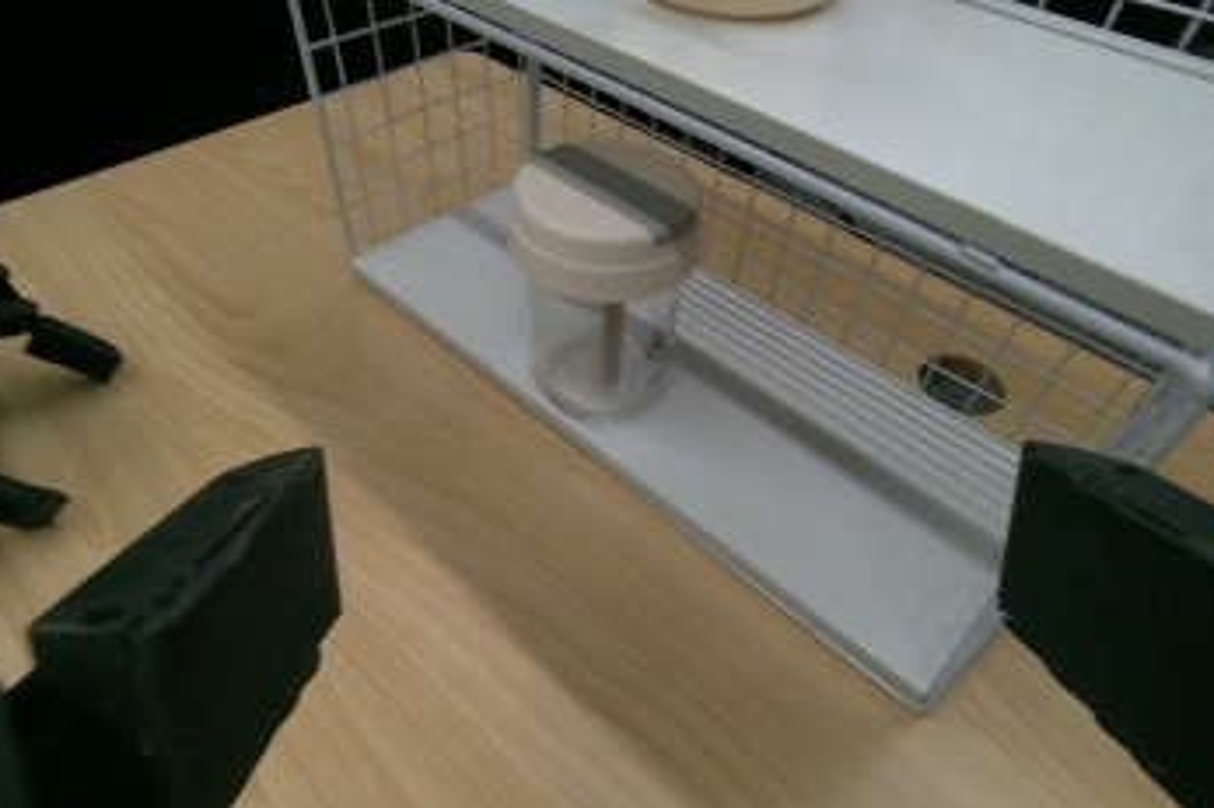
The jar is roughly 7 centimeters across.
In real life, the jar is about 12 centimeters long.
